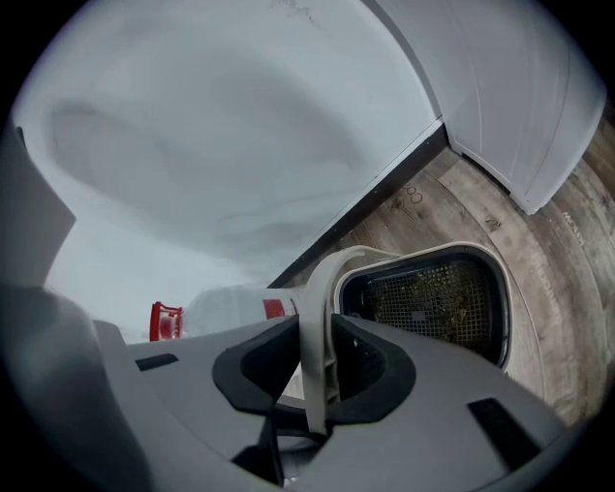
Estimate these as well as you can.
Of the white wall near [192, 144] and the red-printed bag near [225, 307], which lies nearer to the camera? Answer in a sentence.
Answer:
In the depth comparison of the white wall near [192, 144] and the red-printed bag near [225, 307], the closer one is the white wall.
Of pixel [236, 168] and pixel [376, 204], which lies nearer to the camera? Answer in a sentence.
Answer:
In the depth comparison of pixel [236, 168] and pixel [376, 204], the closer one is pixel [236, 168].
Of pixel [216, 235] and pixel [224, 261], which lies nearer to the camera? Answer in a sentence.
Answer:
In the depth comparison of pixel [216, 235] and pixel [224, 261], the closer one is pixel [216, 235].
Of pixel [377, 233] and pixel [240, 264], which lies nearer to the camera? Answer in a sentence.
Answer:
In the depth comparison of pixel [377, 233] and pixel [240, 264], the closer one is pixel [377, 233].
